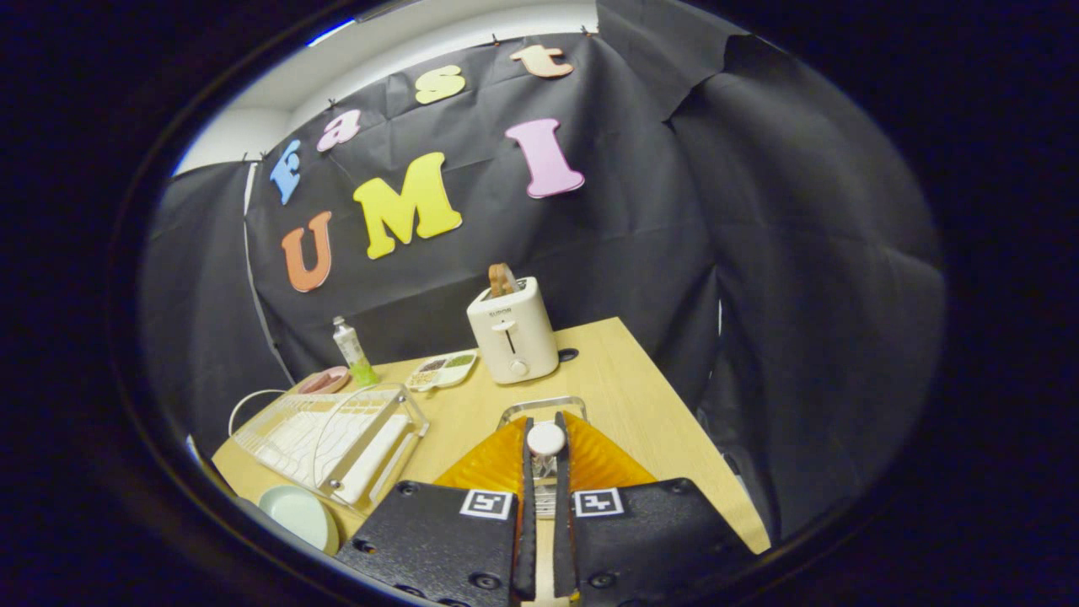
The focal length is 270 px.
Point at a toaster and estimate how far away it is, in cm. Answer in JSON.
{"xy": [507, 319], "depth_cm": 40.6}
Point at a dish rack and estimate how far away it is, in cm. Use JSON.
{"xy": [361, 441], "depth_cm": 21.9}
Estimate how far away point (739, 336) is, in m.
0.647
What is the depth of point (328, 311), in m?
0.726
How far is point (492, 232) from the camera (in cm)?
69.4
